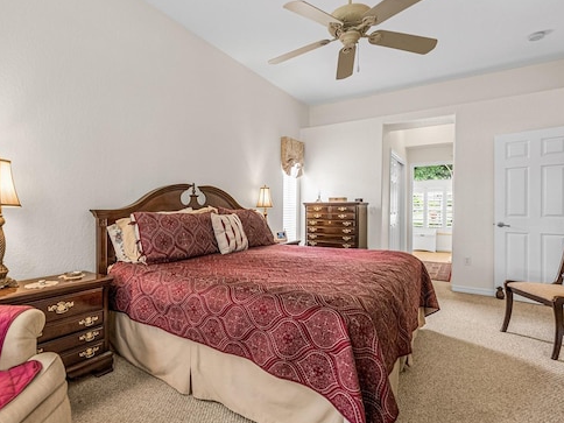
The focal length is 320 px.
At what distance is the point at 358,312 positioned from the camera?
4.72 feet

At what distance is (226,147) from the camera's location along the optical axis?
13.2 ft

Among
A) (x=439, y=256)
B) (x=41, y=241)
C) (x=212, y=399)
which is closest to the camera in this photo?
(x=212, y=399)

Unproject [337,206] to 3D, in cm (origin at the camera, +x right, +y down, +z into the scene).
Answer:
(82, -7, 491)

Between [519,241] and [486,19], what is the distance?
263 cm

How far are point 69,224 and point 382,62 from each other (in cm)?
405

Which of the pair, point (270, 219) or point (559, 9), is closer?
point (559, 9)

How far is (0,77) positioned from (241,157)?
8.73 feet

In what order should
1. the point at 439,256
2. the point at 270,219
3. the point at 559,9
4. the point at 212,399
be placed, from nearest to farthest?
1. the point at 212,399
2. the point at 559,9
3. the point at 270,219
4. the point at 439,256

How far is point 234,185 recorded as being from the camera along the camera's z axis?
165 inches

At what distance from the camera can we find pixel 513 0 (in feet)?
10.3

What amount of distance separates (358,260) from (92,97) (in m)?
2.55

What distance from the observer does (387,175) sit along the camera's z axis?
17.4ft

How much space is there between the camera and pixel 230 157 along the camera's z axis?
4.10 m

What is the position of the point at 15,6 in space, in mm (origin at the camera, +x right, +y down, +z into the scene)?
(-1839, -1412, 2088)

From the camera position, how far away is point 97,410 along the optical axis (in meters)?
1.71

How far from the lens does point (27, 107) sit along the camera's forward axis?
213cm

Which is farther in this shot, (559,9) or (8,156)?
(559,9)

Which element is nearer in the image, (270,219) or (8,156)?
(8,156)

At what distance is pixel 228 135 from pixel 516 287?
3.41 metres

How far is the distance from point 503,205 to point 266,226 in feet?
10.2

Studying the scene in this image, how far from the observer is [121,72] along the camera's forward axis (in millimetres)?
2763

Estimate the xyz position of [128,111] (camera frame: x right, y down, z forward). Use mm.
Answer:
(-1406, -912, 2823)
